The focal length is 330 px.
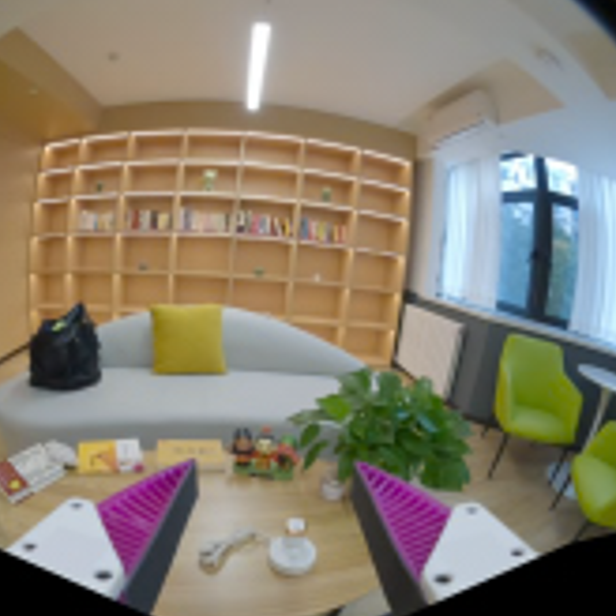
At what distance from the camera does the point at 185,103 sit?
2.426m

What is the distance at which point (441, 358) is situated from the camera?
267.4 centimetres

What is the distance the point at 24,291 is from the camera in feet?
7.582

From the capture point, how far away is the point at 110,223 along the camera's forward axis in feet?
8.831

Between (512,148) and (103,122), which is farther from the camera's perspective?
(103,122)

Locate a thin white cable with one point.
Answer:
(215,557)

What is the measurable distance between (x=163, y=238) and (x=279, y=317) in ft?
4.601

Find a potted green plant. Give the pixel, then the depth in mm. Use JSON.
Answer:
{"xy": [388, 418], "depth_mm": 735}

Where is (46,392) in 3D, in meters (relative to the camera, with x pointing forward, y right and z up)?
(1.081, -1.156, -0.349)

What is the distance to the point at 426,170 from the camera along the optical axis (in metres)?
3.123

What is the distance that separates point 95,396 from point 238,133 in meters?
2.472

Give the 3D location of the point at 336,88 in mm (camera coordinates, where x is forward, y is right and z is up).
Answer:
(2253, 274, 1822)

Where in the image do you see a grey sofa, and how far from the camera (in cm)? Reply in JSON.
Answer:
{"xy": [178, 381], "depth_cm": 149.9}

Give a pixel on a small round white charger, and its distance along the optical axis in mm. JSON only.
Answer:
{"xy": [294, 550], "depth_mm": 539}

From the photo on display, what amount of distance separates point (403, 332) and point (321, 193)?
163.8 centimetres

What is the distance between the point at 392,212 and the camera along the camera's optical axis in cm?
339.4

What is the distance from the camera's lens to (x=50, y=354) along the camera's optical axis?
1072mm

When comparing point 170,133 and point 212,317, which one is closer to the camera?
point 212,317

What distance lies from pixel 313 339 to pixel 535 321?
2100 millimetres

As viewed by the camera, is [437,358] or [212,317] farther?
[437,358]

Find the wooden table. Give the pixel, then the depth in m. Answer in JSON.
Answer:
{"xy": [253, 610], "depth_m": 0.388}

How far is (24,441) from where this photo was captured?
83.5cm
